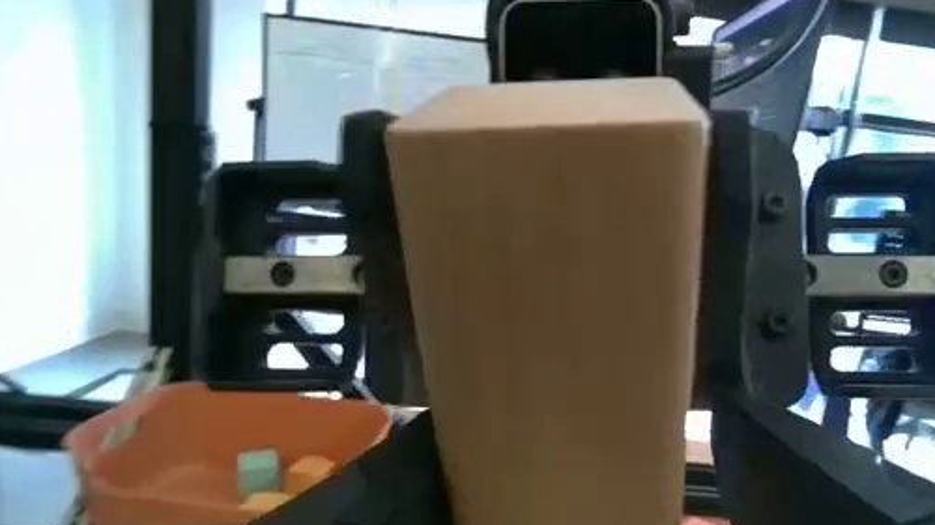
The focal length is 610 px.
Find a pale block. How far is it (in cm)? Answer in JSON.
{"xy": [556, 322], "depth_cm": 7.0}
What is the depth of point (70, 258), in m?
2.72
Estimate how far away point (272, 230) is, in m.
0.15
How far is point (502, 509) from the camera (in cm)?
8.3
